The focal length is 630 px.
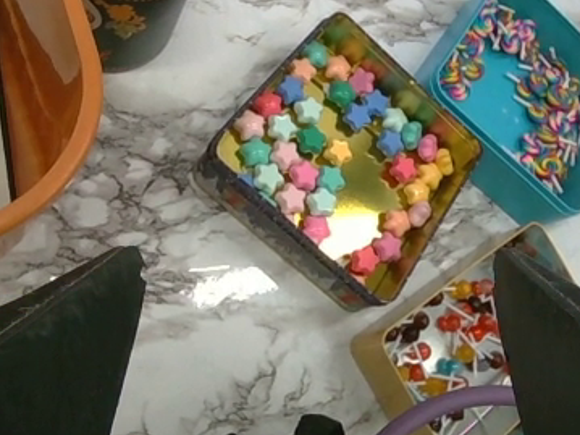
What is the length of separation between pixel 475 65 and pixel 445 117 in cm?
11.2

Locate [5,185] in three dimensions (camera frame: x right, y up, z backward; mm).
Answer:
(-168, 20, -388)

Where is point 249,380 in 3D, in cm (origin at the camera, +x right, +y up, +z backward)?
(-2.7, -11.4, -45.4)

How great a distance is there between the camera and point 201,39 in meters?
0.50

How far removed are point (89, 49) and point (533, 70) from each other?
478 mm

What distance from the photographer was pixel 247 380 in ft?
1.49

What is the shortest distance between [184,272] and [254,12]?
0.23m

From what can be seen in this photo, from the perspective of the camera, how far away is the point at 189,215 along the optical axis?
1.529ft

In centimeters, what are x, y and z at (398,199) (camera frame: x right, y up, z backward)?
(9.2, 1.5, -52.9)

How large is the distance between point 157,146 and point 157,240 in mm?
70

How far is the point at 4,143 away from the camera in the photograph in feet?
1.28

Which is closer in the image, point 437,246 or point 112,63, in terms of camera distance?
point 112,63

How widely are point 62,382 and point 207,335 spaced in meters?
0.34

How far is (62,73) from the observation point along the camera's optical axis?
0.33 metres

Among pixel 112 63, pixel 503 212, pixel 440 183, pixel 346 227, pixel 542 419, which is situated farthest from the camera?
pixel 503 212

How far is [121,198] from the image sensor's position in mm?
452

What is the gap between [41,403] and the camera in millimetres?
104

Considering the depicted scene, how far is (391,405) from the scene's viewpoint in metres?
0.47

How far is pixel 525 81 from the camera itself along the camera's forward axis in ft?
2.02

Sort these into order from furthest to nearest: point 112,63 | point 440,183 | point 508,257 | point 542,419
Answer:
point 440,183 → point 112,63 → point 508,257 → point 542,419

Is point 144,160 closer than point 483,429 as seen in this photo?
Yes

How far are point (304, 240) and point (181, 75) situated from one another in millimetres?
165

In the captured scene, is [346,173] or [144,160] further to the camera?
[346,173]
